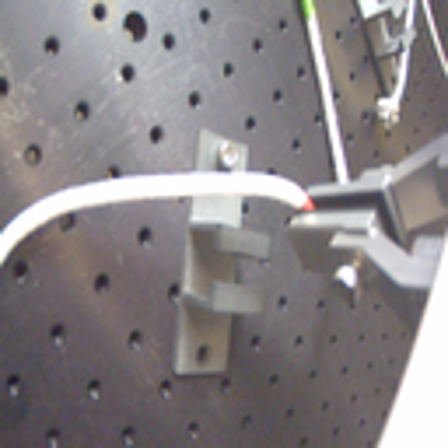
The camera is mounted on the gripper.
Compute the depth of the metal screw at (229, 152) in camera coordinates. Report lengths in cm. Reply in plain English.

I'd estimate 17.7 centimeters.

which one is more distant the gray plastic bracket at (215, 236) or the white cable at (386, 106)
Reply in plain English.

I think the white cable.

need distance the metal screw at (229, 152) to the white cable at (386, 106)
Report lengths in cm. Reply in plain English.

Estimated: 14.6 centimeters.

